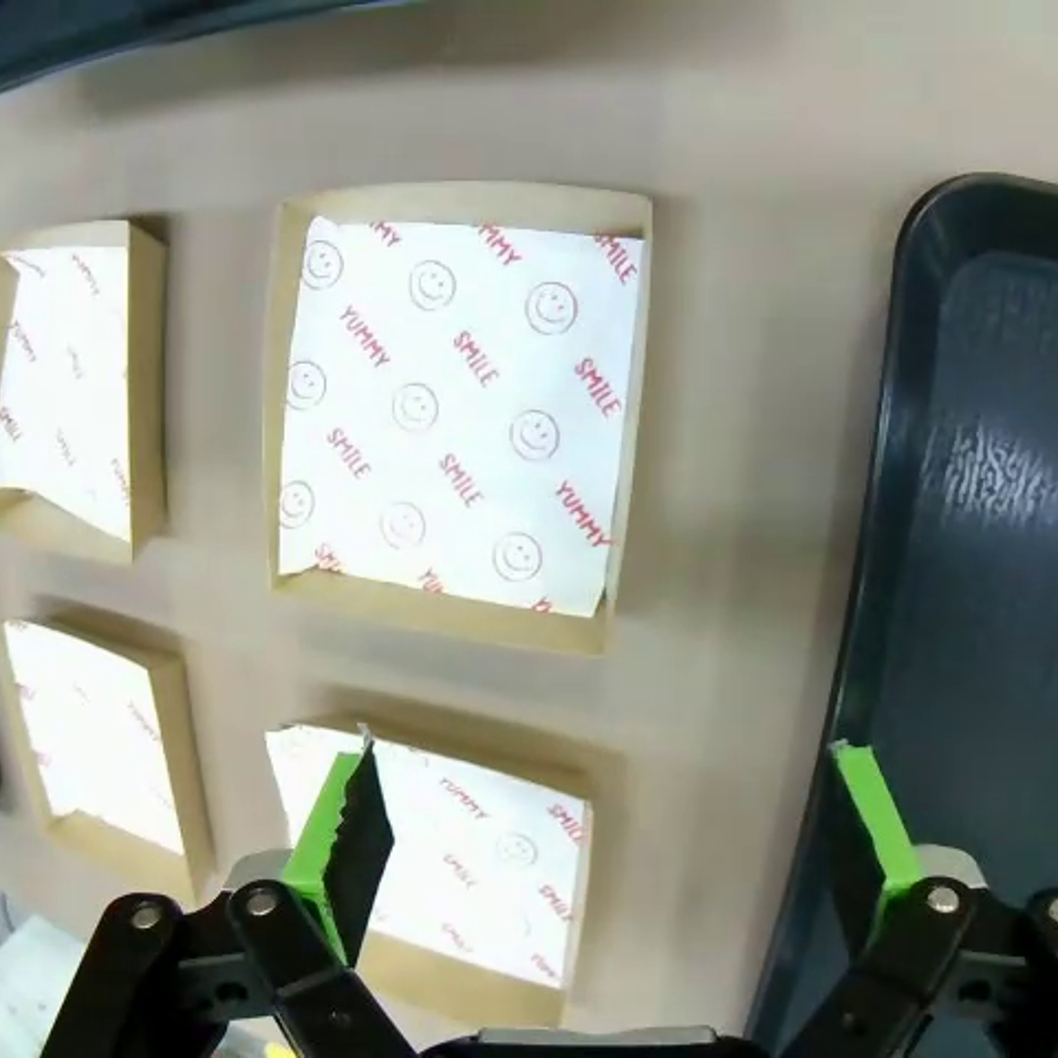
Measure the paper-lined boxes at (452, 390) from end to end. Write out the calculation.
Real span ≈ 15.7 cm
Endpoints: (435, 629), (467, 183)
Span in pixels = √((467 − 435)² + (629 − 183)²) = 447 px
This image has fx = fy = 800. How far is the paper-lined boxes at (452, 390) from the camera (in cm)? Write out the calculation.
Depth = focal length × real span / span in pixels = 800 × 15.7 / 447 = 28.1 cm
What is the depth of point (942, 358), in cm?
22.9
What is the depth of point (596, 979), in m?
0.33
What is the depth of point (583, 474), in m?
0.27
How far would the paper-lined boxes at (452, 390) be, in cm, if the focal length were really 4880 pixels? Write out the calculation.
Depth = focal length × real span / span in pixels = 4880 × 15.7 / 447 = 171.4 cm
